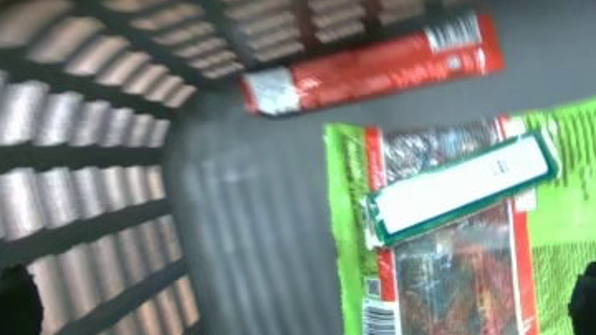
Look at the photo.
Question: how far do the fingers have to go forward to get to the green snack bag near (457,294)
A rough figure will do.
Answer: 0.15 m

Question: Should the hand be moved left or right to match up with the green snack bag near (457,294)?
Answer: Right

